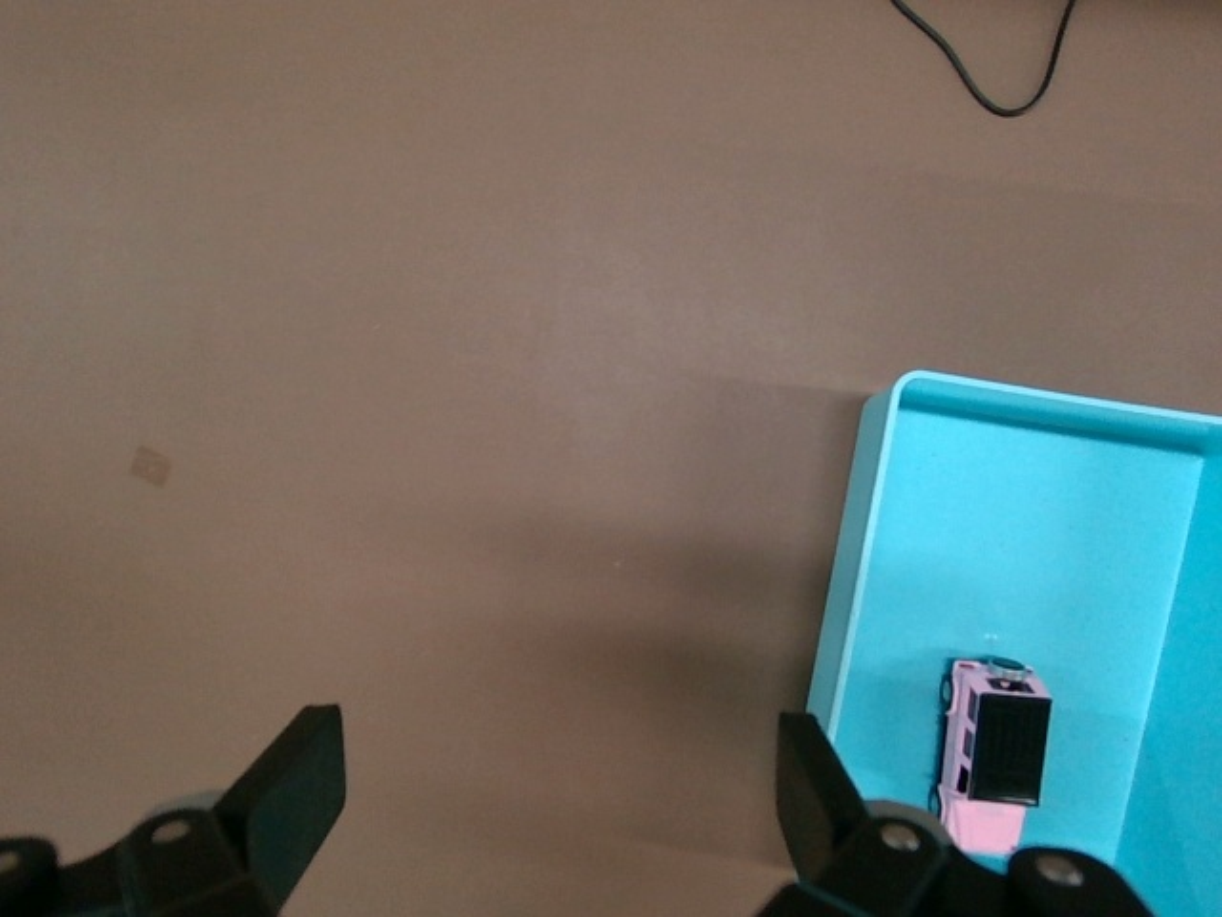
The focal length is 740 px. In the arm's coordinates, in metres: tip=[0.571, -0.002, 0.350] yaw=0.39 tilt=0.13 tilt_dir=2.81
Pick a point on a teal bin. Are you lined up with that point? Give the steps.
Teal bin: at (1033, 526)
Spot straight below the gripper: (645, 530)
Gap right in the picture ≈ 0.260 m
Gap up in the picture ≈ 0.002 m
Picture right, in the arm's axes = (cos(yaw), sin(yaw)) = (cos(0.39), sin(0.39)) = (0.925, 0.380)
Picture up, in the arm's axes = (-sin(yaw), cos(yaw)) = (-0.380, 0.925)
Move = gap right × picture right + gap up × picture up = 0.260 × (0.925, 0.380) + 0.002 × (-0.380, 0.925) = (0.240, 0.101) m
Goal = tip + move = (0.571, -0.002) + (0.240, 0.101) = (0.811, 0.099) m
Length of the move = √(0.240² + 0.101²) = 0.260 m
Lined up (within 0.02 m)? 0.260 ≥ 0.02, so no
